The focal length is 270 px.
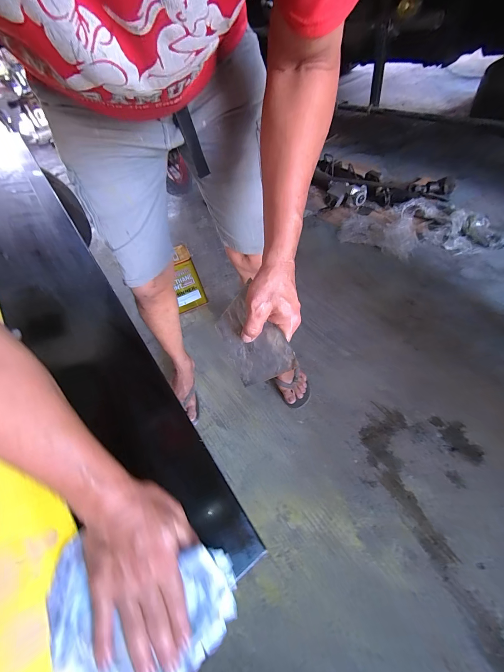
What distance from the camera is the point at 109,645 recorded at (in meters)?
0.272

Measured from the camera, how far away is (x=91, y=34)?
0.182 meters

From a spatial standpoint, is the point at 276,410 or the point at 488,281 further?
the point at 488,281

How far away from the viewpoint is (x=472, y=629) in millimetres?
564

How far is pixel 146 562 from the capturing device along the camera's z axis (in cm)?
28.6

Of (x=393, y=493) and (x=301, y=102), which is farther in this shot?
(x=393, y=493)

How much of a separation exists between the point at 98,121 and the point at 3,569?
2.037 feet

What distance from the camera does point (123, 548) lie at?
285 mm

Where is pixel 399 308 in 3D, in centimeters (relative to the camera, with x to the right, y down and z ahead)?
(60.1, -11.3, 108.9)

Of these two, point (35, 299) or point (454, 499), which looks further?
point (454, 499)

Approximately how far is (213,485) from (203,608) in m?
0.124

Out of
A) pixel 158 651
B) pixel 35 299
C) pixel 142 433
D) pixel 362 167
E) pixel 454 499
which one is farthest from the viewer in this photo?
pixel 362 167

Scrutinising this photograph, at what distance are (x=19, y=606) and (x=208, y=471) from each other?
227 millimetres

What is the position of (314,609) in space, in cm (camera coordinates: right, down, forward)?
(14.1, 62.1, 60.6)

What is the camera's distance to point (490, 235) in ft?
3.811

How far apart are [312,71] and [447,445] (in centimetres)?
89.0

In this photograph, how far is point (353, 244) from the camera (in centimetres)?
132.1

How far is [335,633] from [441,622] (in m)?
0.228

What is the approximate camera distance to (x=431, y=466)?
2.384ft

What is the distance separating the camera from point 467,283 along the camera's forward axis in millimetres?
1106

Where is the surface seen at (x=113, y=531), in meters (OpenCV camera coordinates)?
(-0.148, 0.208, 0.285)

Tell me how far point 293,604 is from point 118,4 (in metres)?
0.962

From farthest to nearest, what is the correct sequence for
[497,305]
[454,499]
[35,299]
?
[497,305]
[454,499]
[35,299]
